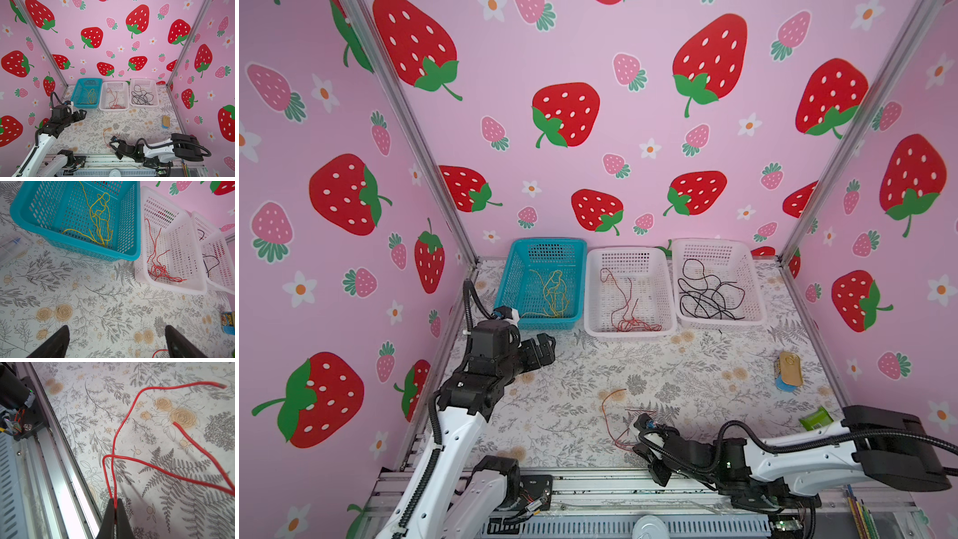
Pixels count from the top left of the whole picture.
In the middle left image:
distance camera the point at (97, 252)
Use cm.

21.3

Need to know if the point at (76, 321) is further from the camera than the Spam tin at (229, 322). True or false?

False

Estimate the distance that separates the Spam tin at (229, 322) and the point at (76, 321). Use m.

0.675

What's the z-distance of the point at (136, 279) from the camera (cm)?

33.4

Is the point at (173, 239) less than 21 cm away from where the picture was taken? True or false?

False

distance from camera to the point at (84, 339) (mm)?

239

